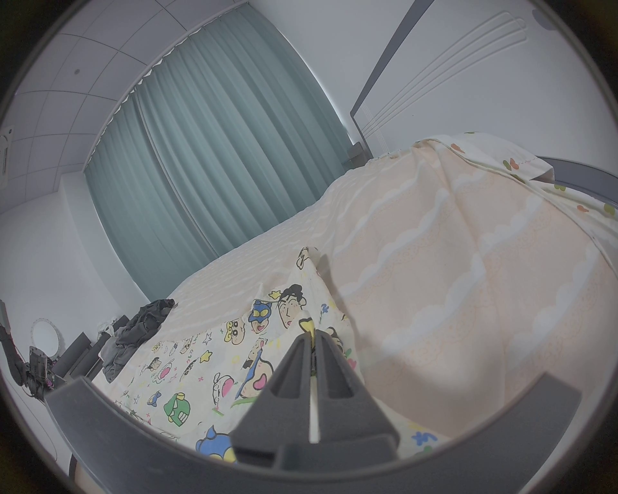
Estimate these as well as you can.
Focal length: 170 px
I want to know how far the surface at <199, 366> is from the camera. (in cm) Approx. 17.9 cm.
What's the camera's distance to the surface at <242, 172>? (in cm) Approx. 138.1 cm.
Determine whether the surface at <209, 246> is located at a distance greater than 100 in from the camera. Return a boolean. False
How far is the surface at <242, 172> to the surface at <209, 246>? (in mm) Approx. 834 mm.
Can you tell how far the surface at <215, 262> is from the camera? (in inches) Approx. 48.9 in.
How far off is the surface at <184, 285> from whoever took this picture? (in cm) Approx. 108.6 cm.
